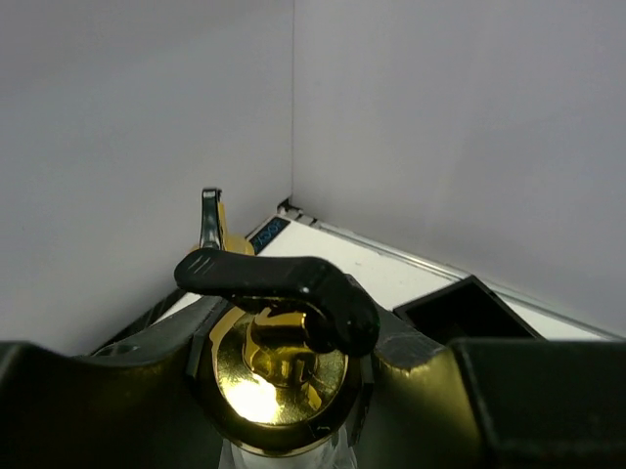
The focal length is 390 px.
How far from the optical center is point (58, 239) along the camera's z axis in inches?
14.47

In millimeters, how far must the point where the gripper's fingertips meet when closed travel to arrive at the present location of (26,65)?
292

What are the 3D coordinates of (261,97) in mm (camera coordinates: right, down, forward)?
(-61, -194, 528)

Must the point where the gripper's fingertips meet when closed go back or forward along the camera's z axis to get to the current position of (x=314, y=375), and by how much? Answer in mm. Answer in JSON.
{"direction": "back", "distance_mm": 64}

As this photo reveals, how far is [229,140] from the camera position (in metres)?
0.511

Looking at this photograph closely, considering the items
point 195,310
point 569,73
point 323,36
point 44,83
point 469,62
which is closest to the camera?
point 195,310

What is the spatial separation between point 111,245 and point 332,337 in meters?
0.417

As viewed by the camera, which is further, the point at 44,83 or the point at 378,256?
the point at 378,256

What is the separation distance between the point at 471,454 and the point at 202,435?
6.6 cm

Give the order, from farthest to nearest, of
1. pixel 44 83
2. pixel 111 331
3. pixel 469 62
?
pixel 111 331 > pixel 469 62 > pixel 44 83

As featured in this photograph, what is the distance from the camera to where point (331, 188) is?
2.156 feet

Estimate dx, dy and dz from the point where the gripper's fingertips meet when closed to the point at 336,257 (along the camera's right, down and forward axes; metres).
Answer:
(0.053, 0.013, 0.438)

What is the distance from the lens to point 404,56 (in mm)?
480

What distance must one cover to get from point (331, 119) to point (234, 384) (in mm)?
541

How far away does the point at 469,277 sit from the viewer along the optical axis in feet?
1.477

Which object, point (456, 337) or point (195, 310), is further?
point (456, 337)

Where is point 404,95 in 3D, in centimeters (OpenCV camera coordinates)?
(13.1, -19.0, 50.8)

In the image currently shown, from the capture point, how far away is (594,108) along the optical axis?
0.417 metres

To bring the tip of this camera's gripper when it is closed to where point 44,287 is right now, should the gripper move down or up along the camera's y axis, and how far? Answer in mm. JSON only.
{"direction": "down", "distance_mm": 32}

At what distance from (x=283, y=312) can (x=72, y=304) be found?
0.421 metres

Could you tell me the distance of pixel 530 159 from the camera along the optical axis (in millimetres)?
477

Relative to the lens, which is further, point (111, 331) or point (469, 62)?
point (111, 331)

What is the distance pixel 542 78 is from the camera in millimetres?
424

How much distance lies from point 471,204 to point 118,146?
460 mm

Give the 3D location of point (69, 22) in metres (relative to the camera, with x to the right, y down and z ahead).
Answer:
(-0.188, -0.172, 0.303)

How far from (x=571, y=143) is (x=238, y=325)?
499 mm

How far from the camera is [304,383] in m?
0.086
